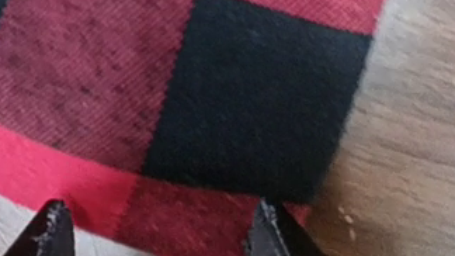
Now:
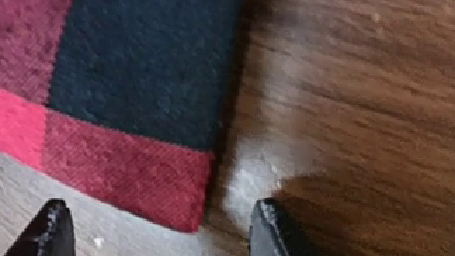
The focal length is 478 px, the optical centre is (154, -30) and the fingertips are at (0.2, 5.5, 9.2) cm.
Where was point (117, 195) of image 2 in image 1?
[206, 250]
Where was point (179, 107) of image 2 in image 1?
[290, 170]
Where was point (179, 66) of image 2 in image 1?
[297, 133]
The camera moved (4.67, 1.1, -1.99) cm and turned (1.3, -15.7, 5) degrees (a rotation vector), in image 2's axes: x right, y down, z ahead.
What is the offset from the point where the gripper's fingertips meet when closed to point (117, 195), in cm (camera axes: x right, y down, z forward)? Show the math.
Match in image 1: (206, 250)
Lens distortion: large, but it has little effect on this depth
Corrected for the turn = (206, 250) rotated by (-1.3, 15.7, -5) degrees = (376, 276)
Shift in x = 376 - 117 = 259 px
Pixels from centre = 376 - 154 = 222 px
Depth = (focal length * move right - pixels from centre * move ahead) / shift = (478 * 4.67 - 222 * (-1.99)) / 259 = (2232.26 - (-441.78)) / 259 = 2674.04 / 259 = 10.3 cm
Right of the camera ~ -0.9 cm
Down from the camera ~ 5.2 cm
From the fingertips = (right, down, depth) - fingertips = (-0.9, 5.2, 10.3) - (0.2, 5.5, 9.2) = (-1.1, -0.3, 1.1) cm
Would the fingertips close on that exact spot? maybe
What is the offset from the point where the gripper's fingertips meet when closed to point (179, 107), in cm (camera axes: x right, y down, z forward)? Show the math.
Match in image 1: (290, 170)
Lens distortion: large, but it has little effect on this depth
Corrected for the turn = (290, 170) rotated by (-1.3, 15.7, -5) degrees = (471, 190)
Shift in x = 471 - 179 = 292 px
Pixels from centre = 471 - 154 = 317 px
Depth = (focal length * move right - pixels from centre * move ahead) / shift = (478 * 4.67 - 317 * (-1.99)) / 292 = (2232.26 - (-630.83)) / 292 = 2863.09 / 292 = 9.8 cm
Right of the camera = (x - centre x) * depth / focal length = (179 - 154) * 9.8 / 478 = 0.5 cm
Down from the camera = (y - centre y) * depth / focal length = (107 - (-30)) * 9.8 / 478 = 2.8 cm
From the fingertips = (right, down, depth) - fingertips = (0.5, 2.8, 9.8) - (0.2, 5.5, 9.2) = (0.3, -2.7, 0.6) cm
Would the fingertips close on that exact spot? no
